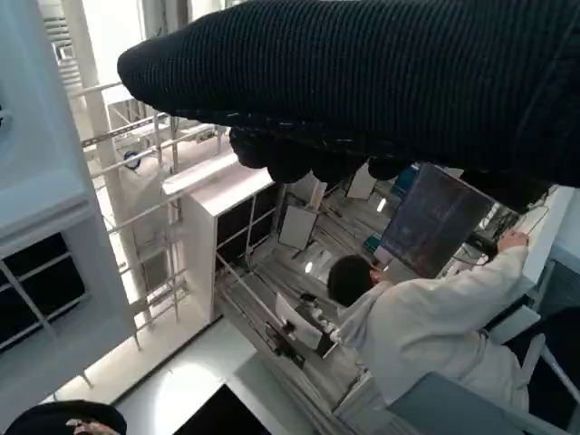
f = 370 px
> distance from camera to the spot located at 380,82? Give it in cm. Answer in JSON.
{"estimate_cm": 6.0}
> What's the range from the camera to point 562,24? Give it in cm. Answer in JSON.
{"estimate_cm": 4.7}
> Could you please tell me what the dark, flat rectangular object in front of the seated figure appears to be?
A monitor or screen
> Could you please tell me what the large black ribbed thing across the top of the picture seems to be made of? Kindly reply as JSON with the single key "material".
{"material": "knitted or ribbed fabric"}
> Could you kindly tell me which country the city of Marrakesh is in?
Morocco
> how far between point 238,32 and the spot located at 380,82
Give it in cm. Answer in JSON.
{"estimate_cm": 2.9}
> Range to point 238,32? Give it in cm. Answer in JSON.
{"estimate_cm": 6.9}
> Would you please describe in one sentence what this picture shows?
A tilted view of a bright indoor workspace shows someone in a light-coloured top seated near a dark screen, with white furniture and metal rails around and a black ribbed object close to the camera at the top.
